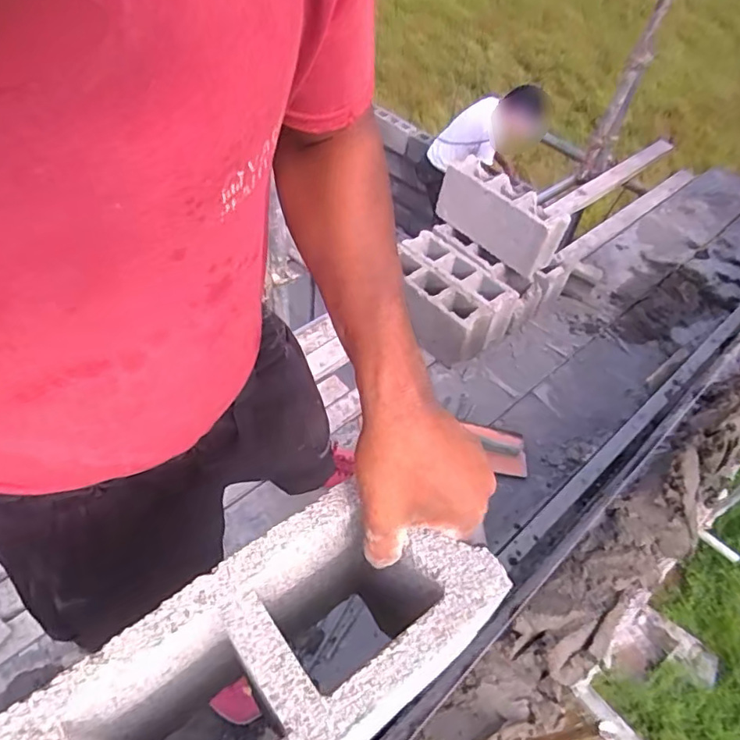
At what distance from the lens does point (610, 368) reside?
6.228ft

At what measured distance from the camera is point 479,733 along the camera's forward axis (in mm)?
641

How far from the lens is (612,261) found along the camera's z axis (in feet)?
7.433

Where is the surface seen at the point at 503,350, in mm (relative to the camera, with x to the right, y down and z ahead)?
(454, -65, 1892)

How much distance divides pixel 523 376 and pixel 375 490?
158.2 cm

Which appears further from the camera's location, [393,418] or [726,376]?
[726,376]

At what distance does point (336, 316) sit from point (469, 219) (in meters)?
1.590

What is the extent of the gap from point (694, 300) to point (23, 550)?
7.627 feet

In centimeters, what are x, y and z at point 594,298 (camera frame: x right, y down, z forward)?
(83.7, -26.6, 207.5)

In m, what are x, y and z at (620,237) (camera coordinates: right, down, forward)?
(1.062, -0.561, 2.365)

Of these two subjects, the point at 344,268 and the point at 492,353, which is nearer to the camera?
the point at 344,268

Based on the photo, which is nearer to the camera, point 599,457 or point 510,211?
point 599,457

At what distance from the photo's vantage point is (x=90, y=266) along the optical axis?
0.244 metres

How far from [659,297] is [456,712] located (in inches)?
76.43

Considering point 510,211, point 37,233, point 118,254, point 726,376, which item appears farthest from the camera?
point 510,211

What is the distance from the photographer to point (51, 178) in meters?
0.199

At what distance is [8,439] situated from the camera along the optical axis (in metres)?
0.327

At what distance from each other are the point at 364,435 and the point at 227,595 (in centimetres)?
12.4

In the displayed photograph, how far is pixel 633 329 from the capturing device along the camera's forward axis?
2.032m

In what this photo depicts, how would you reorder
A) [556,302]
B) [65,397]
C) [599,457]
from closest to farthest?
1. [65,397]
2. [599,457]
3. [556,302]

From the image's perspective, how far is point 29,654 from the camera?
1.149 metres

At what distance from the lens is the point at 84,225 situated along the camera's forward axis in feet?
0.735

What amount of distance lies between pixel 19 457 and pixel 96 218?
0.678 feet
